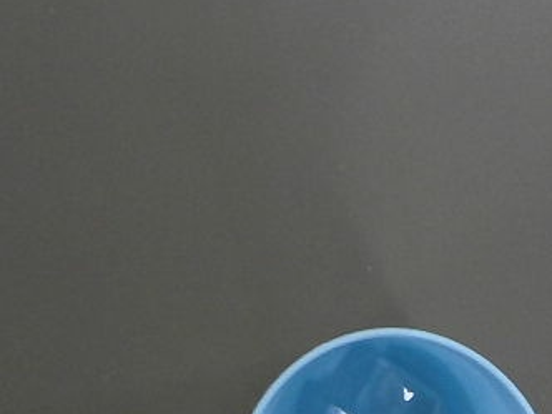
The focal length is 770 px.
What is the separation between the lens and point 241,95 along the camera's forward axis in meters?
0.279

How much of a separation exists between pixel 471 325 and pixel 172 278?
0.347ft

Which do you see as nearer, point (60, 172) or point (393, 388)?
point (393, 388)

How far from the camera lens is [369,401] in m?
0.261

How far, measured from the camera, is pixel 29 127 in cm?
28.4

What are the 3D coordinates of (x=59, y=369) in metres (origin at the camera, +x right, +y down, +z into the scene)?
(-0.074, 0.055, 0.277)

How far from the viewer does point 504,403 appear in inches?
7.99

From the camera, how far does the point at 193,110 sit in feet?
0.920

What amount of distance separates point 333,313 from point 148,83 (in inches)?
4.17

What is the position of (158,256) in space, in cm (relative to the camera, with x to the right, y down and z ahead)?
(-4.1, 1.7, 27.7)

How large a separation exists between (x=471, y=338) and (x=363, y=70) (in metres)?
0.102

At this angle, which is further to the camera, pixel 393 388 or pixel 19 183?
pixel 19 183

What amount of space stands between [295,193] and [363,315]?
0.160 feet

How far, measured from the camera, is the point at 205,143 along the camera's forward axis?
0.916 feet

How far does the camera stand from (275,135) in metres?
0.278

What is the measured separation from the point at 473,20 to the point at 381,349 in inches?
4.86

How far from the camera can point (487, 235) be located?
0.885ft

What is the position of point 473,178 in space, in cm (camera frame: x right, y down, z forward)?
(7.1, -1.0, 27.2)

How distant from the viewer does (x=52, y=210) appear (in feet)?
0.922

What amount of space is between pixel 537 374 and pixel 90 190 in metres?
0.169
